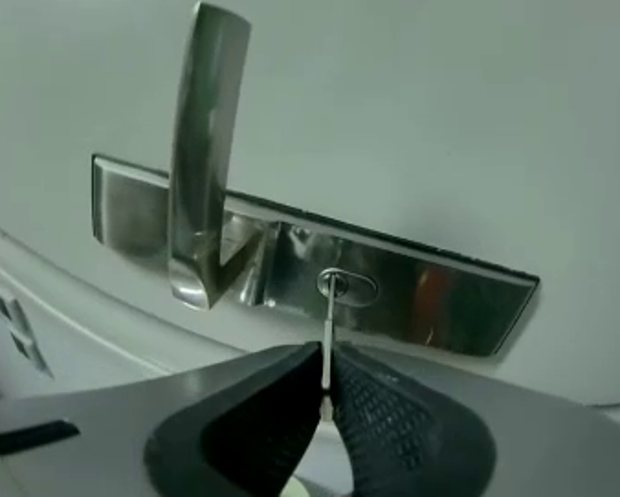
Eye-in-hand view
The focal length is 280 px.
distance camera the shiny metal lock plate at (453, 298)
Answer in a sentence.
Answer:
I'd estimate 161 mm.
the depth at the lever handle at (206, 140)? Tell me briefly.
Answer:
Depth: 93 mm.
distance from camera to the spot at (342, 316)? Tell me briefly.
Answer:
About 178 mm.
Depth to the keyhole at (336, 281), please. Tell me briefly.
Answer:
Looks like 168 mm.
